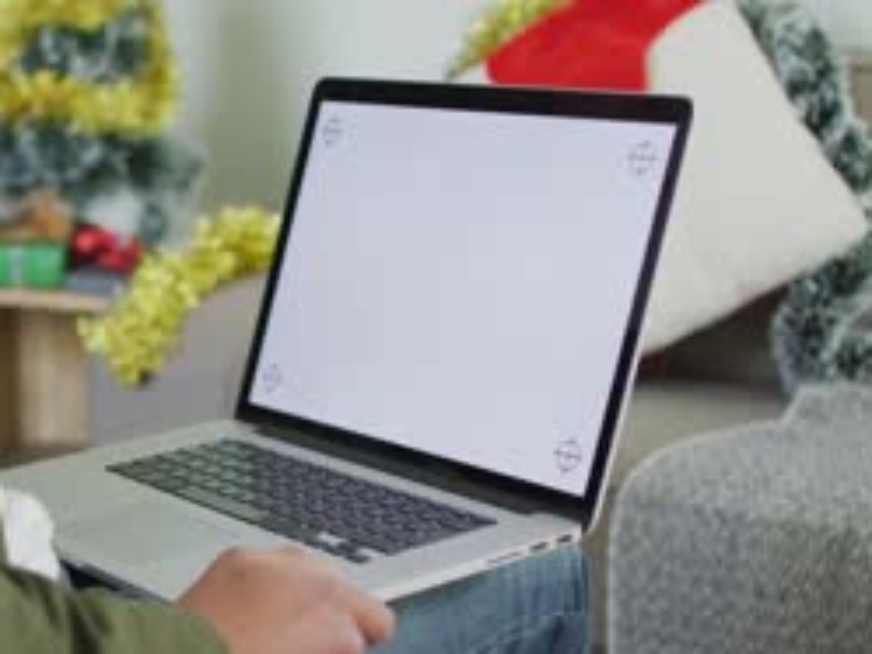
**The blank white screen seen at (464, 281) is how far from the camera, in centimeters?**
Roughly 146.8 cm.

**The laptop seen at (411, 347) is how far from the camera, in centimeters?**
Roughly 148.9 cm.

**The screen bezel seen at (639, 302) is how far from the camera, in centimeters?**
Roughly 137.7 cm.

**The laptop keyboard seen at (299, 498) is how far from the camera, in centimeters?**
Roughly 144.4 cm.

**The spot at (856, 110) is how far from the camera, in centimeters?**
Roughly 213.4 cm.

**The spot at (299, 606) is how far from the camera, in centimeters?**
Roughly 110.4 cm.

